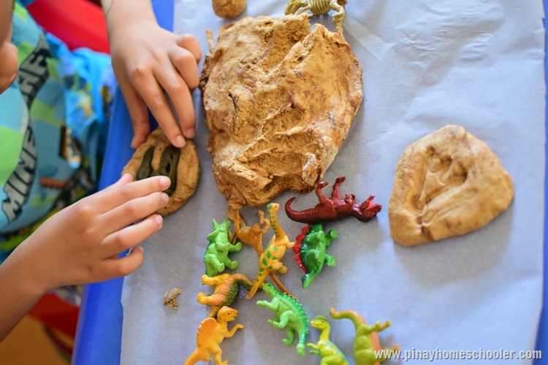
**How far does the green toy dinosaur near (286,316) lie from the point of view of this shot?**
42.5 centimeters

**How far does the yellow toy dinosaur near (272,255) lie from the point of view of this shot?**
44.1 centimeters

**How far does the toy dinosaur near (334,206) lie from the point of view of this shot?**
44.0 centimeters

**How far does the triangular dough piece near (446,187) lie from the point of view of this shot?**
41.2 centimeters

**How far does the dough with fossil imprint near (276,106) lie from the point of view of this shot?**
46.7 centimeters

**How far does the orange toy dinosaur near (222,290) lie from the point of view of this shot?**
45.4 centimeters

